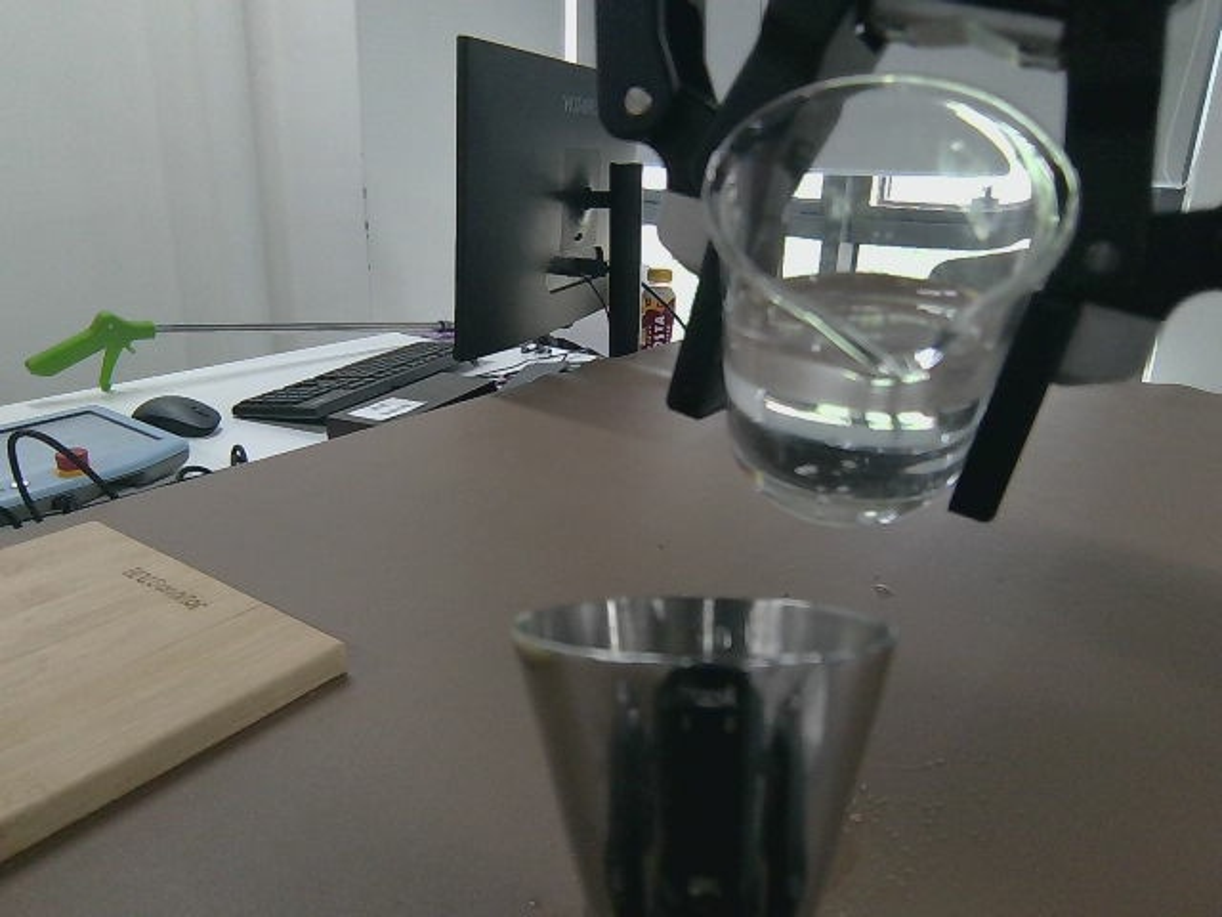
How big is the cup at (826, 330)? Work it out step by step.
Real size ≈ 7.0 cm
Edges: (754, 483), (946, 83)
Apparent size = √((946 − 754)² + (483 − 83)²) = 444 px
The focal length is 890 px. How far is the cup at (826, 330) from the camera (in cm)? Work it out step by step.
Depth = focal length × real size / apparent size = 890 × 7.0 / 444 = 14.0 cm
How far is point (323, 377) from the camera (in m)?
1.288
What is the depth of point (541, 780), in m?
0.372
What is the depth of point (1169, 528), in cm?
65.1
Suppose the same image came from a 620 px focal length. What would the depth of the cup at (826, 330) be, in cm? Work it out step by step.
Depth = focal length × real size / apparent size = 620 × 7.0 / 444 = 9.8 cm
